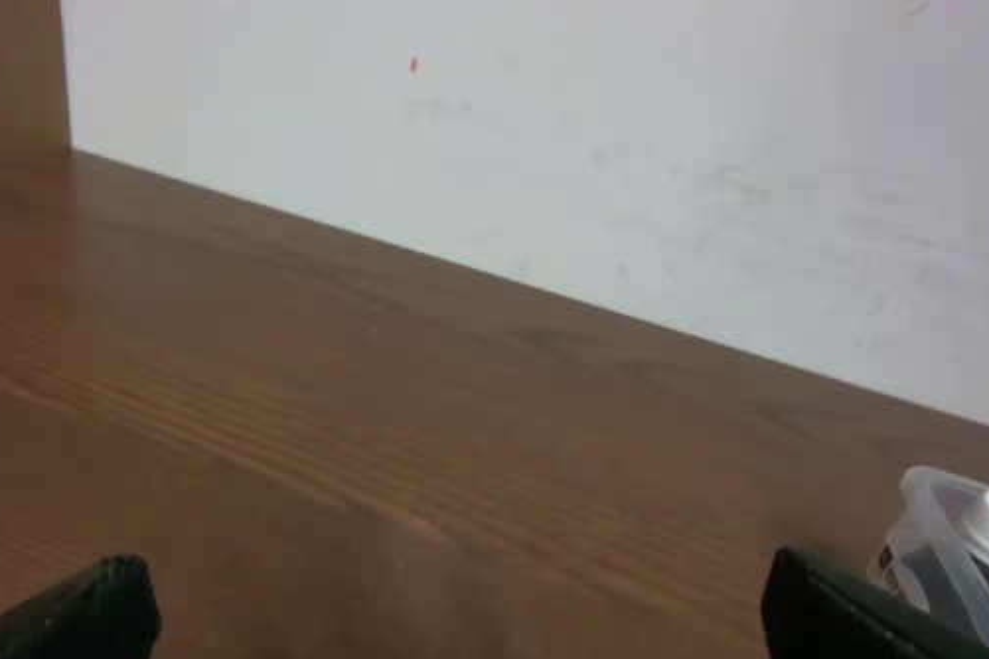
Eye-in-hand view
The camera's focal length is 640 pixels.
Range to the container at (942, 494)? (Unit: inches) 11.1in
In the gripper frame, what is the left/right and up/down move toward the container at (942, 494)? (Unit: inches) Right by 8.7in; down by 4.2in
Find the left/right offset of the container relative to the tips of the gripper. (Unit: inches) Right by 8.7in
